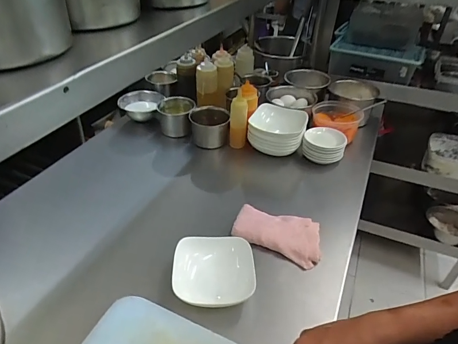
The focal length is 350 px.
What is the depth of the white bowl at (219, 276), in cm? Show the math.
Edge pixels: (171, 273), (255, 273)
Real span ~ 15.5 cm
Span in pixels = 255 - 171 = 84 px
Depth = focal length * real span / span in pixels = 350 * 15.5 / 84 = 64.6 cm
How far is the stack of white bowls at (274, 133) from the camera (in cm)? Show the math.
Edge pixels: (247, 128), (306, 128)
Real span ~ 17.1 cm
Span in pixels = 306 - 247 = 59 px
Depth = focal length * real span / span in pixels = 350 * 17.1 / 59 = 101.4 cm
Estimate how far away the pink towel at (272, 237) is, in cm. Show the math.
Edge pixels: (236, 217), (320, 257)
Real span ~ 19.9 cm
Span in pixels = sqrt((320 - 236)**2 + (257 - 217)**2) = 93 px
Depth = focal length * real span / span in pixels = 350 * 19.9 / 93 = 74.9 cm
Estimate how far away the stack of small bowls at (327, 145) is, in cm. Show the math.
Edge pixels: (301, 144), (347, 144)
Real span ~ 12.9 cm
Span in pixels = 347 - 301 = 46 px
Depth = focal length * real span / span in pixels = 350 * 12.9 / 46 = 98.2 cm
